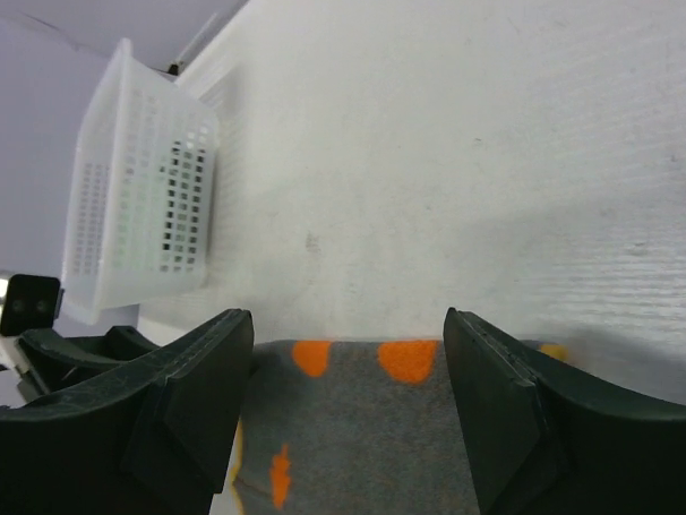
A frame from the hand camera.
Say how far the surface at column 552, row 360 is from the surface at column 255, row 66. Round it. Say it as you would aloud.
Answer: seventeen inches
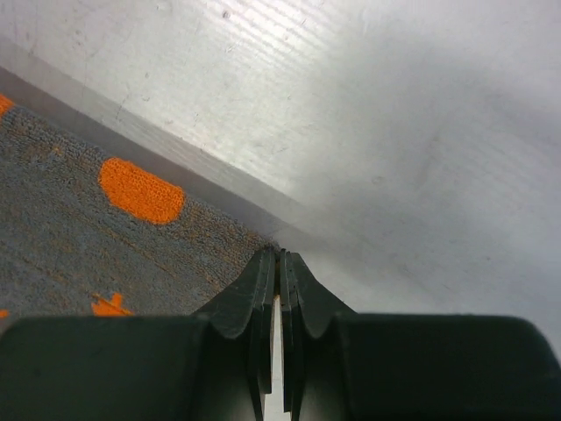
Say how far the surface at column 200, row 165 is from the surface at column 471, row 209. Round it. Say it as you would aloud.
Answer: five inches
